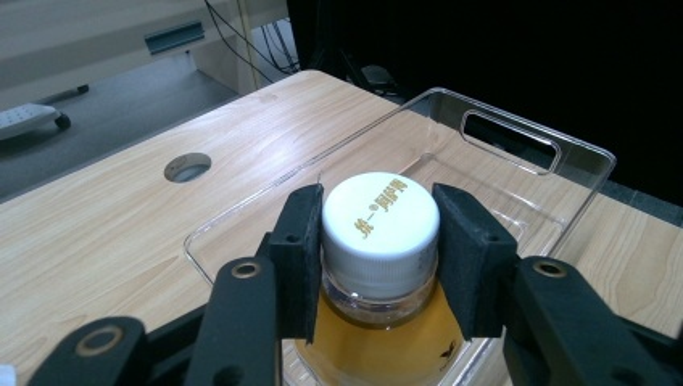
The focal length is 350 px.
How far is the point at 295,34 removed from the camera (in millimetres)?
1342

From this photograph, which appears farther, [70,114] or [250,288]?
[70,114]

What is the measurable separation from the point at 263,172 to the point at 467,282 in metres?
0.310

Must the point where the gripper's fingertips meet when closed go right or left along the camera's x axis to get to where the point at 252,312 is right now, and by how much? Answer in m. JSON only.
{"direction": "left", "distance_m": 0.024}

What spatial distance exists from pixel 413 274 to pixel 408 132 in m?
0.340

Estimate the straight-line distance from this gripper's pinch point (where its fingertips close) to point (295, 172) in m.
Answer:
0.251

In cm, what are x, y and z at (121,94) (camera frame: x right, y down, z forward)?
(-114.1, -51.4, 179.5)

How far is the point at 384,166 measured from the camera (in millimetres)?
362

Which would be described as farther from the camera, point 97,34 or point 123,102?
point 123,102

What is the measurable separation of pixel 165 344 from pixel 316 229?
39mm

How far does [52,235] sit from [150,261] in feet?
0.350

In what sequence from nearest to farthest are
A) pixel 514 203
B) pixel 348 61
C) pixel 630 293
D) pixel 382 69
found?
pixel 630 293 < pixel 514 203 < pixel 348 61 < pixel 382 69

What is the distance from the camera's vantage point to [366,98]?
467mm

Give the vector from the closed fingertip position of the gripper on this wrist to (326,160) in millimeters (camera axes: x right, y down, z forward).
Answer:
(-27, -43, 262)

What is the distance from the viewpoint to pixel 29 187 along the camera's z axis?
1.291 m

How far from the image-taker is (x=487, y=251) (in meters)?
0.070

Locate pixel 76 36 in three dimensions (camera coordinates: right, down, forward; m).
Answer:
(-0.838, -0.497, 1.093)

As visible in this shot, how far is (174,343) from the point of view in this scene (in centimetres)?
6.4

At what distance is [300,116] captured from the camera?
0.440 metres

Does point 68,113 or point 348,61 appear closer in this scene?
point 348,61

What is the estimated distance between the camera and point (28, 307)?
0.260m

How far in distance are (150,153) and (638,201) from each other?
1.377m

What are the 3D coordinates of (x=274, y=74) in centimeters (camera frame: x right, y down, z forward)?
(-33.1, -58.2, 171.2)

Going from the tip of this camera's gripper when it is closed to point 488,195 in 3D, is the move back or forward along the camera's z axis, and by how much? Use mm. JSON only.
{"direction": "forward", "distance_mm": 213}

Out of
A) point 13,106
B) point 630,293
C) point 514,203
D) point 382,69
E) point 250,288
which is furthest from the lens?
point 382,69

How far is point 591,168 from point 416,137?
0.579 ft

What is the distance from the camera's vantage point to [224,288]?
0.062 metres
